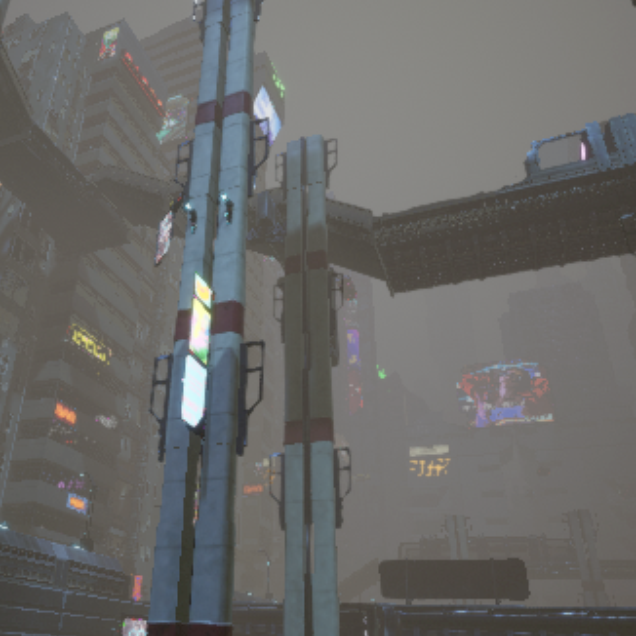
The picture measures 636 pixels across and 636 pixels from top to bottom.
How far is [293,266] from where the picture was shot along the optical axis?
3232cm

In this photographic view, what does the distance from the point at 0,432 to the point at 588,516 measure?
67808mm

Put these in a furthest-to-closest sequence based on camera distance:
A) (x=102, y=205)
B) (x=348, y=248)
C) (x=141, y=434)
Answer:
(x=141, y=434), (x=102, y=205), (x=348, y=248)

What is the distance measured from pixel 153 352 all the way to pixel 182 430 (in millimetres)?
44161

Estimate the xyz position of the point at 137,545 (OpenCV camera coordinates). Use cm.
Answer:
(-1566, 1957, 5119)

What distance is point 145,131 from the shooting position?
63.2 m

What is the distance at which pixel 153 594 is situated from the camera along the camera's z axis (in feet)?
50.1

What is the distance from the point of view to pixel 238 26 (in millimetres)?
25250

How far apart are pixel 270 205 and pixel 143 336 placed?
104 ft

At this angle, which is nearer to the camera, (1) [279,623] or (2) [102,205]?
(1) [279,623]

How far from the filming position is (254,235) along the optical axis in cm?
3536

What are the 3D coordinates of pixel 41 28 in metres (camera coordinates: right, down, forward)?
(-25.60, -26.59, 55.23)

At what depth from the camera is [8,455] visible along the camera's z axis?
41.0 meters

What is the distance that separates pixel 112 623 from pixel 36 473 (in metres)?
14.7

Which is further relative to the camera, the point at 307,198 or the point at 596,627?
the point at 307,198

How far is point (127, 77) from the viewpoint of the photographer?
201 feet

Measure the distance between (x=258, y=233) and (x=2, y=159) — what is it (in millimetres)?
18639

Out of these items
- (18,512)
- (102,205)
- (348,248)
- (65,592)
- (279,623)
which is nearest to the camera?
(65,592)

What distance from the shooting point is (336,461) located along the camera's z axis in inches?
1071

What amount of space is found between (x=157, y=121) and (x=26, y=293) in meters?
29.9

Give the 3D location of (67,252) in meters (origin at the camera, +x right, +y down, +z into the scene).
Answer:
(-20.10, -5.15, 47.43)

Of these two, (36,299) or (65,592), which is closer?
(65,592)

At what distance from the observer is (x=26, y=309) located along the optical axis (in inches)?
1696
